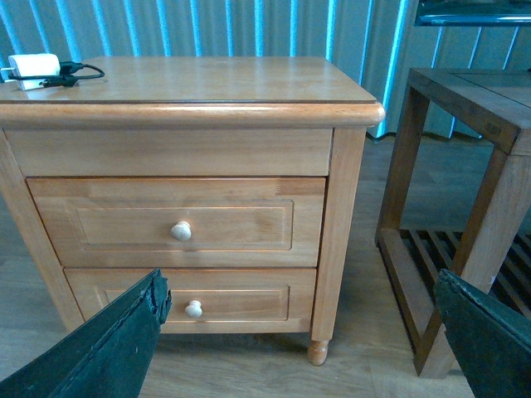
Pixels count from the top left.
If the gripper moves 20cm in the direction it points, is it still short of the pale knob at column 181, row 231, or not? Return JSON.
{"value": true}
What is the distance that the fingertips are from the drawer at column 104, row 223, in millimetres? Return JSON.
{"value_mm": 398}
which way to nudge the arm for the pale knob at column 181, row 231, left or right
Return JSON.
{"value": "left"}
